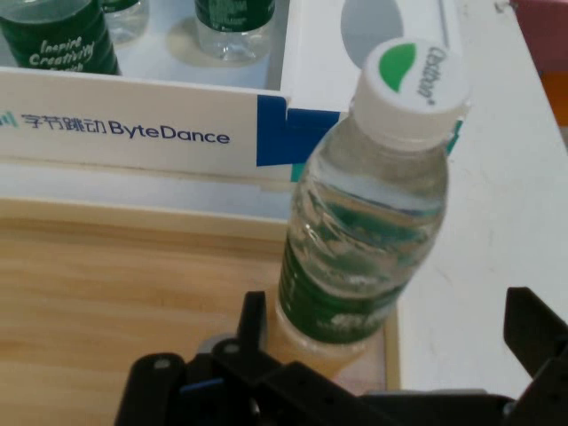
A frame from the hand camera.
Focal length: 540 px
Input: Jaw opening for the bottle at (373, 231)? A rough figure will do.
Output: Approximately 6 centimetres.
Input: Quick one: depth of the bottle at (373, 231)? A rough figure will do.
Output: It's 19 centimetres away.
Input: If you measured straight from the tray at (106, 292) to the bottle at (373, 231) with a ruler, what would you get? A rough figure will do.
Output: Around 19 centimetres.
